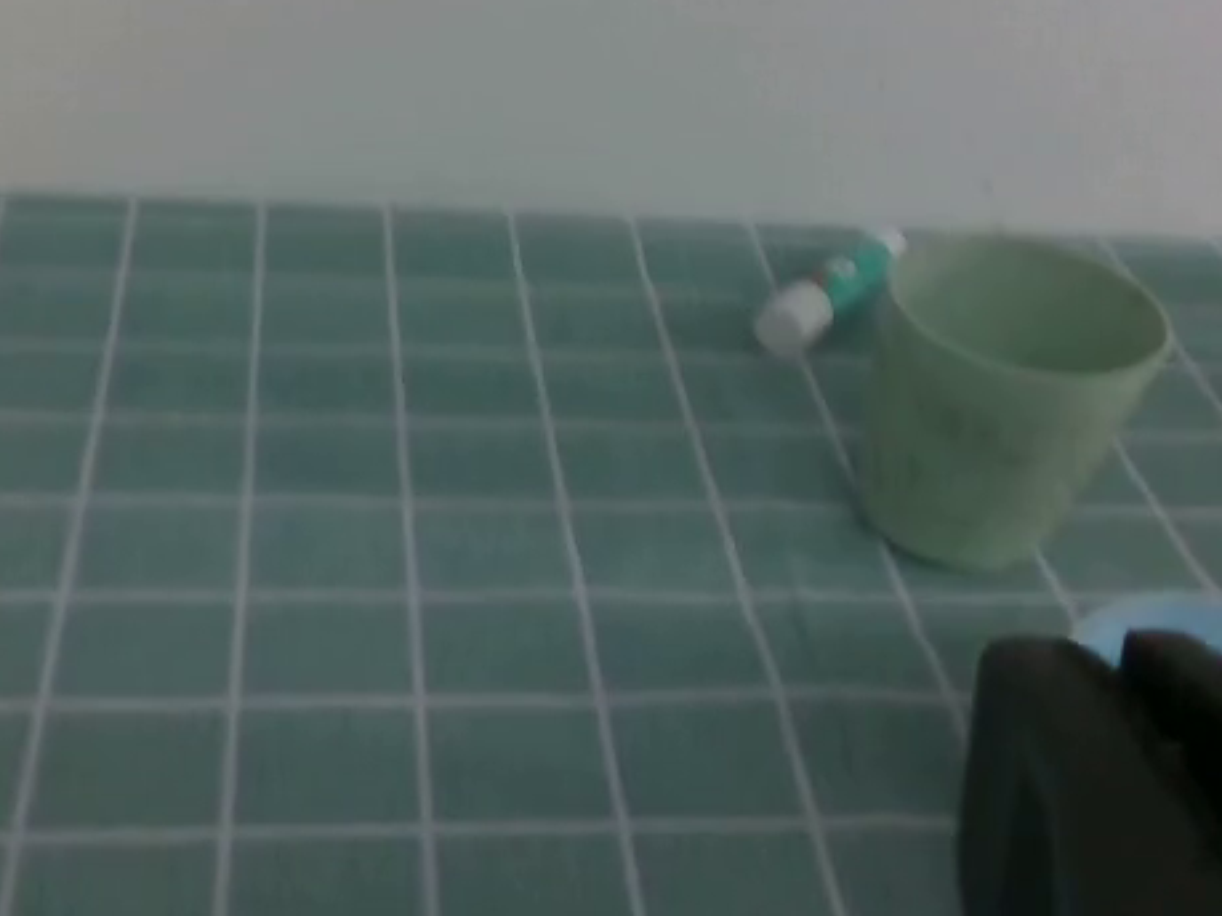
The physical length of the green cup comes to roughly 10 centimeters.
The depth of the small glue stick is 57 centimeters.
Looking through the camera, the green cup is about 44 centimeters away.
